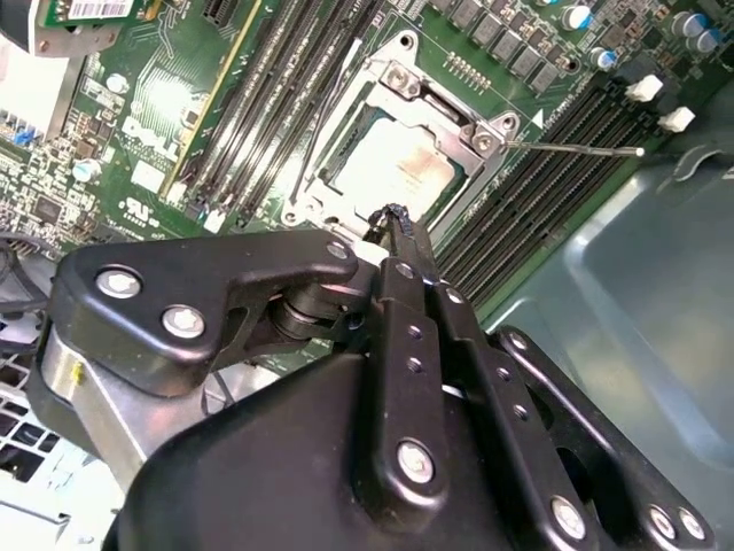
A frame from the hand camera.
point 630,265 camera range = 0.190 m
point 56,141 distance from point 99,437 = 0.192 m
deeper of point 712,137 and point 276,521 = Point 712,137
3D distance between point 661,96 and point 276,521 = 0.202 m
point 630,265–point 290,468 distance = 0.178 m
estimated depth of point 56,141 = 0.209 m
point 290,468 depth (from camera) = 0.064 m
camera-to-point 99,437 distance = 0.072 m
